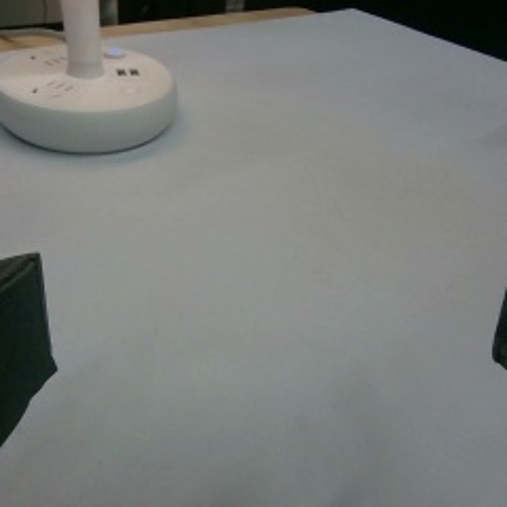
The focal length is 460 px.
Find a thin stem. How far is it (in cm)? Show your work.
Location: (85, 36)
Endpoints: (66, 40), (99, 36)
Apparent size = √((99 − 66)² + (40 − 36)²) = 33 px
Real size ≈ 2.0 cm
Depth = focal length × real size / apparent size = 460 × 2.0 / 33 = 27.9 cm
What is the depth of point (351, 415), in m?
0.169
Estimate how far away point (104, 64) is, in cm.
31.3
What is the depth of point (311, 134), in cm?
33.8
